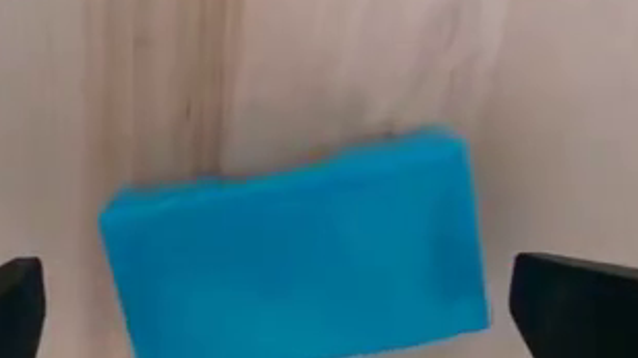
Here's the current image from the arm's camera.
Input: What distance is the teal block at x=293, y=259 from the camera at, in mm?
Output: Somewhere near 112 millimetres.
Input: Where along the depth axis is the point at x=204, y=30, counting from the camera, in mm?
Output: Close to 117 millimetres.
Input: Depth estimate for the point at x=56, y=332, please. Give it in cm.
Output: Around 12.9 centimetres.
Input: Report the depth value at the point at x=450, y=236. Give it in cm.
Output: Approximately 11.7 centimetres.
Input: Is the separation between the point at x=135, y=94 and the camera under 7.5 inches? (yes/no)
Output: yes
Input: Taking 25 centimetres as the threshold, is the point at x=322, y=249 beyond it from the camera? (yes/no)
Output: no
